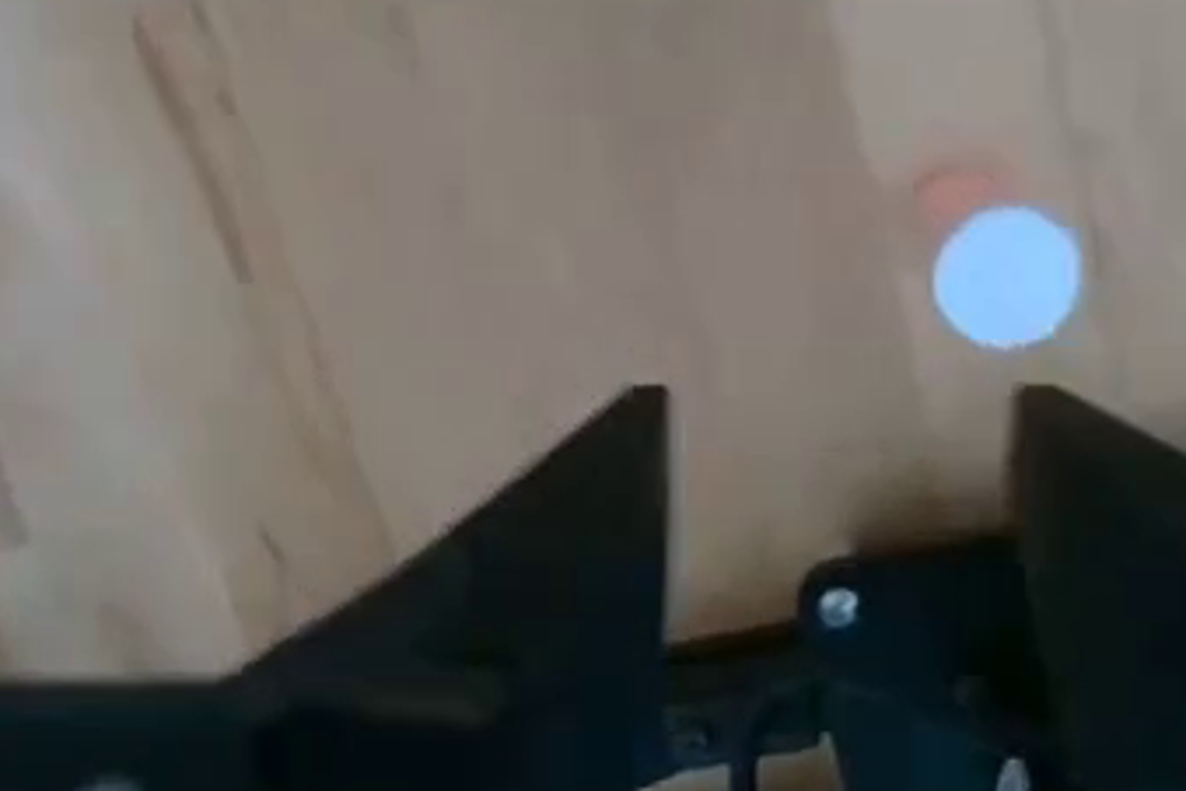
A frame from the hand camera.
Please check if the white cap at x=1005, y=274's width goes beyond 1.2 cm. yes
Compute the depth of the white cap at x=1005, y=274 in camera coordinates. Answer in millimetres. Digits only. 208
